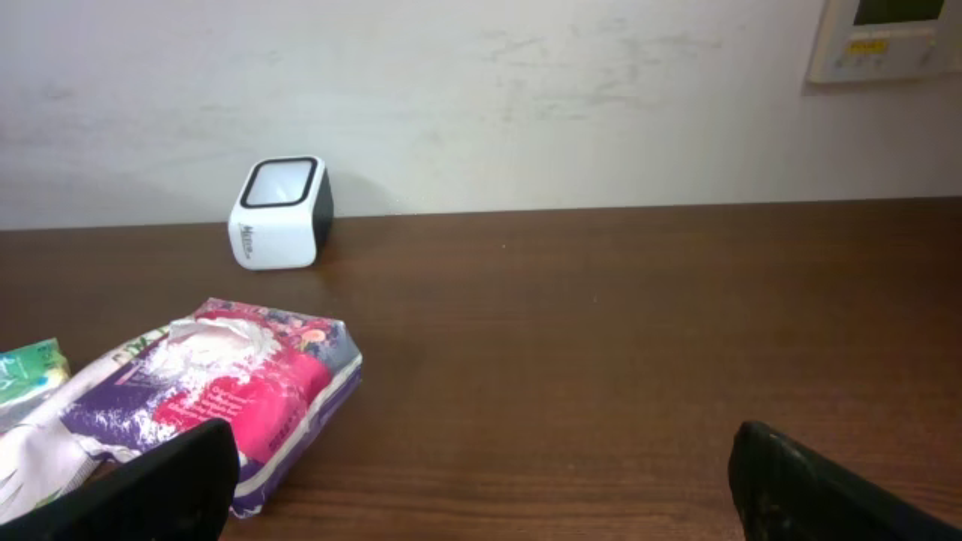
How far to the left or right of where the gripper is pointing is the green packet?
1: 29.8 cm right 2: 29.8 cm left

2

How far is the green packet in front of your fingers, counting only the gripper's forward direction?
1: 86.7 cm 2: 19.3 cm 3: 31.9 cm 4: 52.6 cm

2

